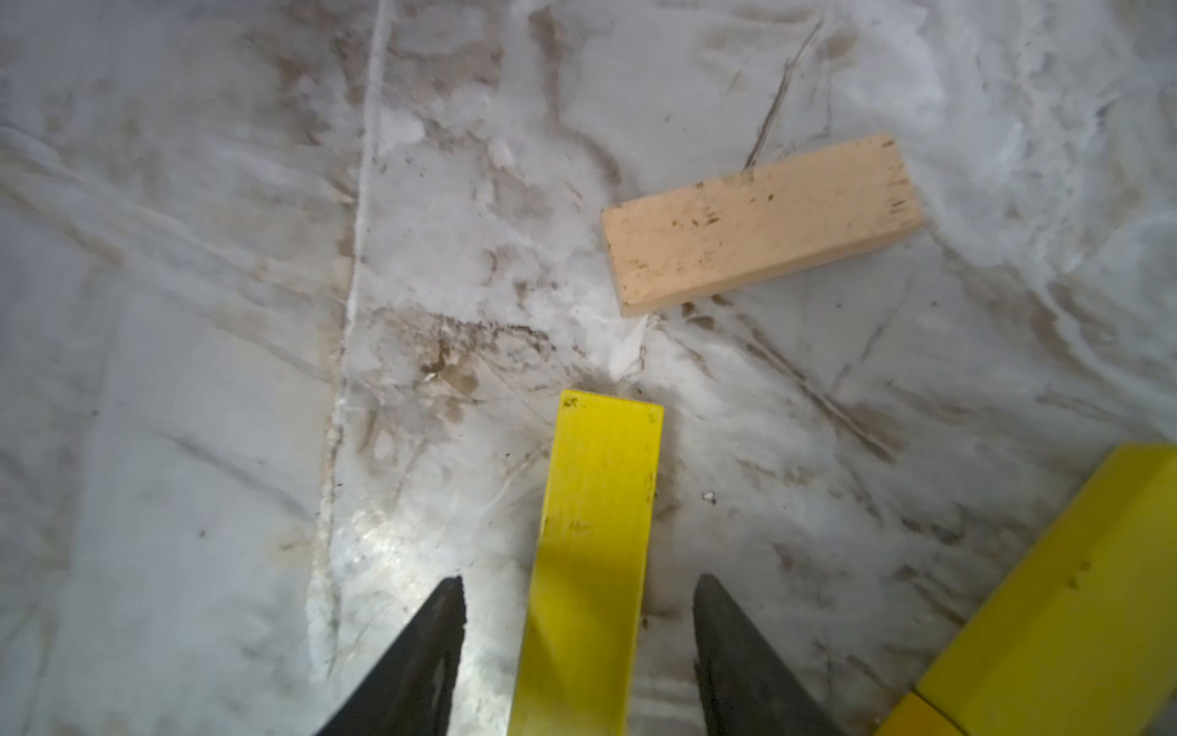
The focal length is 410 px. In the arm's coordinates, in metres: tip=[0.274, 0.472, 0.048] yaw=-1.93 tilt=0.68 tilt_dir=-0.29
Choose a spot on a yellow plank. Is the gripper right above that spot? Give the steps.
Yellow plank: at (596, 540)
Going straight down, the gripper lands at: (584, 586)
Offset right in the image ≈ 0.003 m
Offset up in the image ≈ 0.011 m
Image right, in the arm's axes = (cos(yaw), sin(yaw)) = (cos(-1.93), sin(-1.93)) = (-0.352, -0.936)
Image up, in the arm's axes = (-sin(yaw), cos(yaw)) = (0.936, -0.352)
Move = offset right × image right + offset up × image up = 0.003 × (-0.352, -0.936) + 0.011 × (0.936, -0.352) = (0.009, -0.007) m
New position = tip + move = (0.274, 0.472) + (0.009, -0.007) = (0.283, 0.465) m
Distance to move = √(0.009² + (-0.007)²) = 0.011 m
Lined up (within 0.02 m)? 0.011 < 0.02, so yes
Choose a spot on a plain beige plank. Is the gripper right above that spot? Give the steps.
Plain beige plank: at (762, 224)
Going straight down, the gripper lands at: (584, 586)
Offset right in the image ≈ 0.051 m
Offset up in the image ≈ 0.093 m
Image right, in the arm's axes = (cos(yaw), sin(yaw)) = (cos(-1.93), sin(-1.93)) = (-0.352, -0.936)
Image up, in the arm's axes = (-sin(yaw), cos(yaw)) = (0.936, -0.352)
Move = offset right × image right + offset up × image up = 0.051 × (-0.352, -0.936) + 0.093 × (0.936, -0.352) = (0.069, -0.080) m
New position = tip + move = (0.274, 0.472) + (0.069, -0.080) = (0.343, 0.392) m
Distance to move = √(0.069² + (-0.080)²) = 0.106 m
Lined up (within 0.02 m)? 0.106 ≥ 0.02, so no
